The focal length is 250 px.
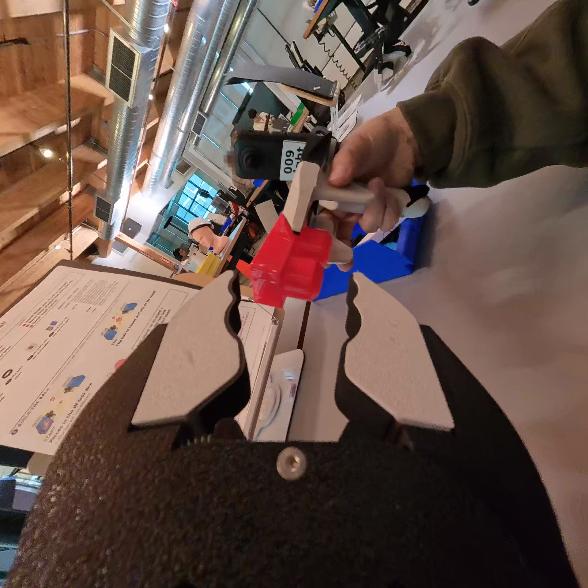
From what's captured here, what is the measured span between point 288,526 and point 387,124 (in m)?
0.272

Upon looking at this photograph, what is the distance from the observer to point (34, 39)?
2662 millimetres

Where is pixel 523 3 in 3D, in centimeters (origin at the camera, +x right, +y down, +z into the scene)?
(47.8, -60.5, 51.4)

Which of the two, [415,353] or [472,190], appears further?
[472,190]

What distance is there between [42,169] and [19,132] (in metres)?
1.435

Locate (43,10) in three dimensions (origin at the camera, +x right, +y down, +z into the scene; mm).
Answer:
(-2220, -2513, 2190)

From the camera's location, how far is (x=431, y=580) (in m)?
0.036

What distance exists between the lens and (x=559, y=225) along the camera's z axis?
0.255 metres

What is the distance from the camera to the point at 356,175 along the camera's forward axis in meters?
0.211

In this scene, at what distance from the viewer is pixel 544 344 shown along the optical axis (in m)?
0.217

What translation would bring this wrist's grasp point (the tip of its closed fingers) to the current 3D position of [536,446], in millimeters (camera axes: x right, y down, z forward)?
(187, 128, 47)

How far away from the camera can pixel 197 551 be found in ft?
0.127

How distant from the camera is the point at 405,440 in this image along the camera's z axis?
0.058 meters

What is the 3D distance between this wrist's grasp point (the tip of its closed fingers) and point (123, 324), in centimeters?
39.5

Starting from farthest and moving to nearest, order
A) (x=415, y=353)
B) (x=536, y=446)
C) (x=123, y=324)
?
(x=123, y=324)
(x=536, y=446)
(x=415, y=353)

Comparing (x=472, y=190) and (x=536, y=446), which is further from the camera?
(x=472, y=190)

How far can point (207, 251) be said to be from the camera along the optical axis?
8.537 ft

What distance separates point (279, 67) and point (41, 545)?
5.111 feet

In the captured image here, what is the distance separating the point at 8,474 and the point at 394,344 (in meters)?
1.951

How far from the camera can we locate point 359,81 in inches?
153.72

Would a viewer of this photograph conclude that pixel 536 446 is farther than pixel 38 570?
Yes

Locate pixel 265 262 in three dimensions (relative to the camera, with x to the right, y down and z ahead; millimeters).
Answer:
(-16, -17, 135)

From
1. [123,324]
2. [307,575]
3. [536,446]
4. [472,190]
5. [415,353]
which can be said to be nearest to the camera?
[307,575]

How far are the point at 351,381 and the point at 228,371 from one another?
3.6 cm

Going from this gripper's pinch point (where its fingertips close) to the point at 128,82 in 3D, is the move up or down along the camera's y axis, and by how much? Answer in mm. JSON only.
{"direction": "up", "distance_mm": 2599}

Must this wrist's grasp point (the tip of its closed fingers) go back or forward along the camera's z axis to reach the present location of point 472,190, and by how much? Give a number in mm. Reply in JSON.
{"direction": "forward", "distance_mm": 232}

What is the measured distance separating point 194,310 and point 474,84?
0.271 meters
